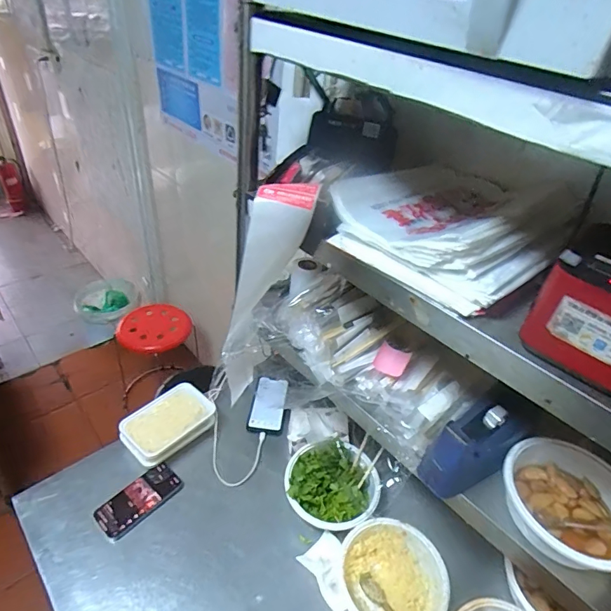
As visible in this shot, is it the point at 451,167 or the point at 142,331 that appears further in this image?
the point at 142,331

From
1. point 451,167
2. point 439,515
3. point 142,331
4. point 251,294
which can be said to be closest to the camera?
point 251,294

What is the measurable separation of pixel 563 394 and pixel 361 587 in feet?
1.595

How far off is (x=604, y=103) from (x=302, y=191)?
0.362 meters

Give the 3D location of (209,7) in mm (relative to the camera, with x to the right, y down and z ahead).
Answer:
(-267, -826, 1211)

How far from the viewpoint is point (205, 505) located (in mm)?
819

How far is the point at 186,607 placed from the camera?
0.682 meters

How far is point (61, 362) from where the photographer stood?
89.17 inches

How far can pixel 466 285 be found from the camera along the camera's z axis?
0.507 m

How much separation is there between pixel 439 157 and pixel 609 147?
44.9cm

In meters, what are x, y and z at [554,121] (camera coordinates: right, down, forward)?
(0.208, -0.154, 0.365)

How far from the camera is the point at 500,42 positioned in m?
0.356

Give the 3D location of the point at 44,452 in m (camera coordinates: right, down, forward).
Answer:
(-1.237, 0.696, 2.065)

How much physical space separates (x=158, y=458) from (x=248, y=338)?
0.308m

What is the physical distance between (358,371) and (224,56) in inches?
37.73

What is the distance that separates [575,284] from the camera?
1.340 ft

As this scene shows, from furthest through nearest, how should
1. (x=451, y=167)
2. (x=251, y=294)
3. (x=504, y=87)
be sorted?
(x=451, y=167) > (x=251, y=294) > (x=504, y=87)

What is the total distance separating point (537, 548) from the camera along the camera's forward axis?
56.3 cm

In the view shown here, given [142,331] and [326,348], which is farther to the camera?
[142,331]

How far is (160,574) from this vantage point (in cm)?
71.5

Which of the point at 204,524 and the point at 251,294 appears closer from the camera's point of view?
the point at 251,294

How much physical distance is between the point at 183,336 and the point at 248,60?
1.369 meters

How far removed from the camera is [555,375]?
0.456 meters
